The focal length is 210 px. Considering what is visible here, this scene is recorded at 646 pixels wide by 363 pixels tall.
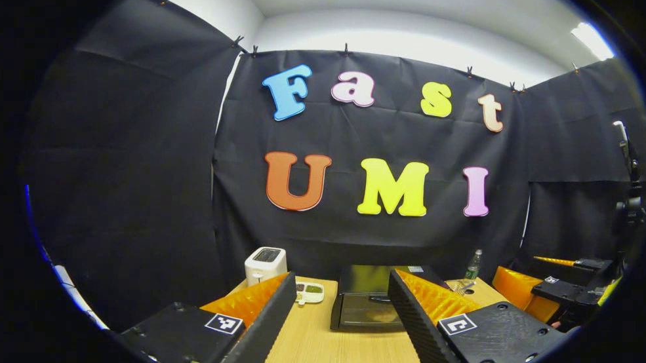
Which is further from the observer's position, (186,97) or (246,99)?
(246,99)

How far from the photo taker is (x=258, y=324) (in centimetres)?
7.2

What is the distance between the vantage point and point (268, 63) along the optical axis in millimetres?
943

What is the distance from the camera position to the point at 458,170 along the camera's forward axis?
0.841m

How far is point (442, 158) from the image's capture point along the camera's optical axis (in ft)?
2.817

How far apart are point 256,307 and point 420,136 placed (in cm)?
98.2

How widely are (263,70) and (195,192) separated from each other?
0.767 m

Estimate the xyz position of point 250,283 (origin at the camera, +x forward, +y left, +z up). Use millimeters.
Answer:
(591, 253, -378)

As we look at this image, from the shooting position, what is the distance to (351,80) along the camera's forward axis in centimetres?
94.2

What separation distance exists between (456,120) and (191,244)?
1.405 m

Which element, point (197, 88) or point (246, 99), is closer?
point (197, 88)

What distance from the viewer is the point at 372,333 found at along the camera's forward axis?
42.2cm

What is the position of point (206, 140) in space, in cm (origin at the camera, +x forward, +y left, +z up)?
(81.9, 52.7, 20.7)

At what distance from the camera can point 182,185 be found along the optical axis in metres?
0.718

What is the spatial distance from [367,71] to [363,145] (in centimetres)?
46.8

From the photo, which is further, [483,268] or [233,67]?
[233,67]

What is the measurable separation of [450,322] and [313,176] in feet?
2.874

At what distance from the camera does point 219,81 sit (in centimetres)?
83.6

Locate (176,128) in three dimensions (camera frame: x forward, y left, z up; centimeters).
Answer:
(67.2, 60.1, 24.1)

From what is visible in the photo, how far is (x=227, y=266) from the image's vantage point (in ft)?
2.938

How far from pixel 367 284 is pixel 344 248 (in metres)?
0.400
